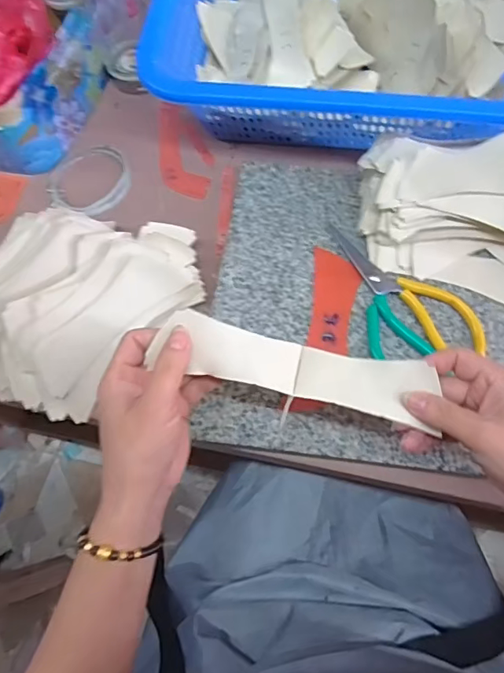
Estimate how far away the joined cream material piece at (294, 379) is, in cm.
35.7
